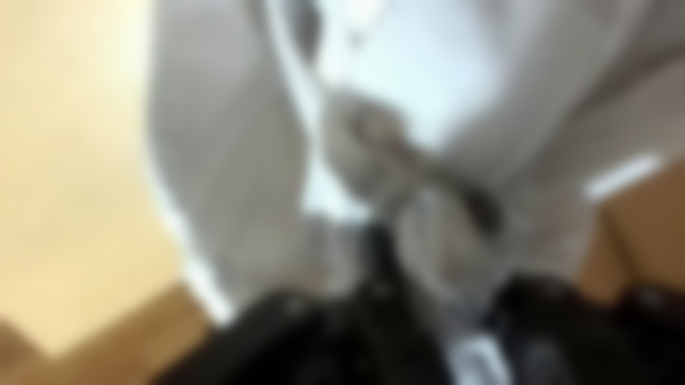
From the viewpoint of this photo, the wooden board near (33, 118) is 75.0 cm away.
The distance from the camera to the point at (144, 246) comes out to 84.0 cm.
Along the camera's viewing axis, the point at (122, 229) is 82.6 cm out.
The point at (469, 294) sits 13.9 cm from the camera.
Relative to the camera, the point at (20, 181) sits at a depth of 79.0 cm.
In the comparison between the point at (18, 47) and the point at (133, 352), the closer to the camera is the point at (18, 47).
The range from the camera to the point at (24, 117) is 74.8 cm.
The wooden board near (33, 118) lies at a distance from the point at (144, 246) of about 22.4 cm.
